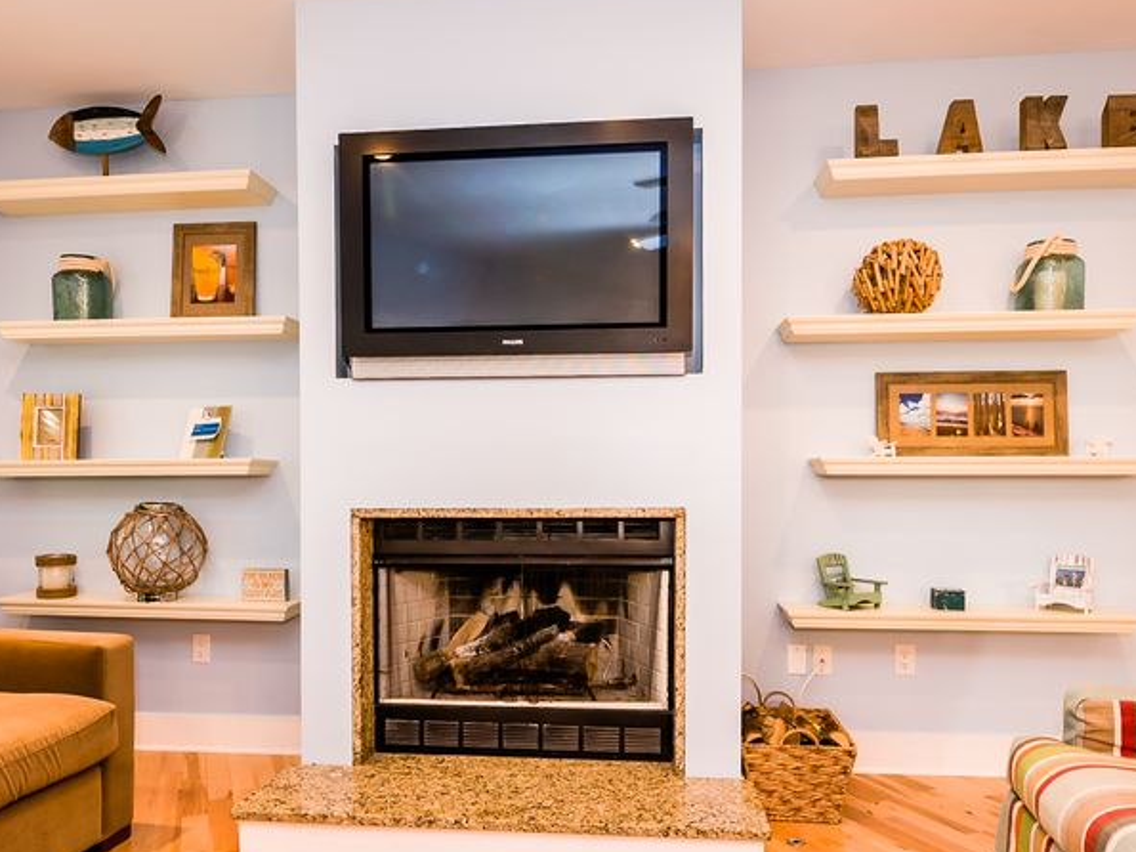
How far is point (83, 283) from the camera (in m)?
3.551
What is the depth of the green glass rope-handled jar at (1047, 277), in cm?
316.2
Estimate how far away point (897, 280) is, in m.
3.195
